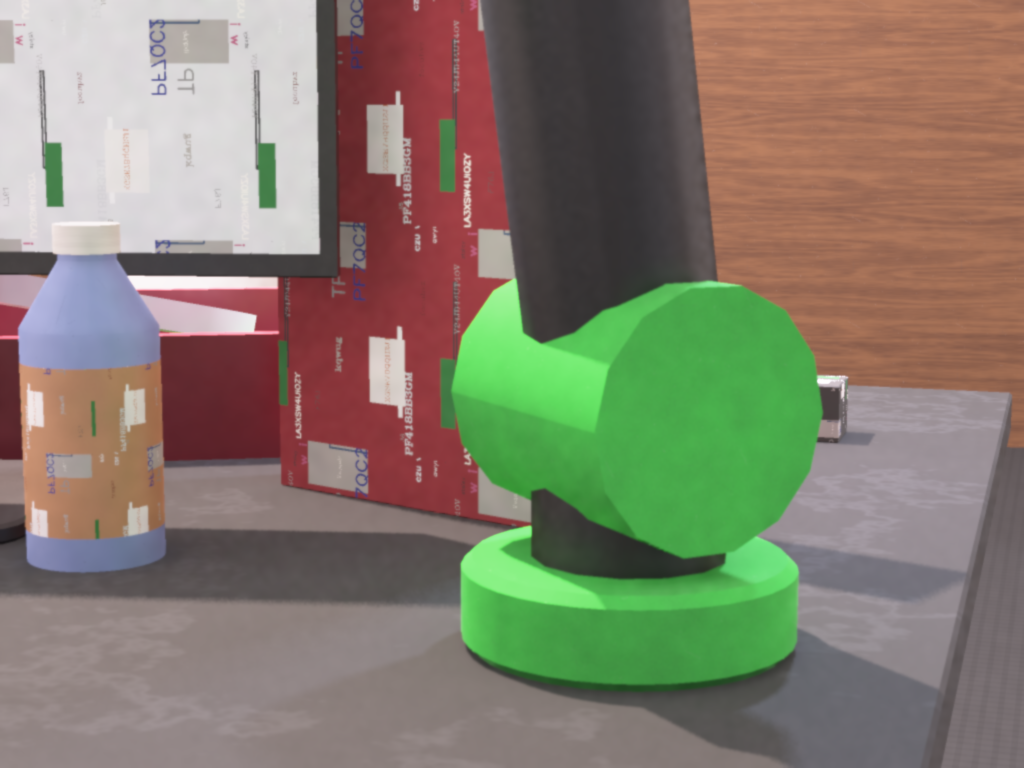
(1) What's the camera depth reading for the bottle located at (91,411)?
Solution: 2.6 feet.
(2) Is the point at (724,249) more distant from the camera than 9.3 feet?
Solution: Yes.
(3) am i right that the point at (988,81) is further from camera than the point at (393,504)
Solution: Yes.
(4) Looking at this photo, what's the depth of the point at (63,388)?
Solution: 2.6 feet.
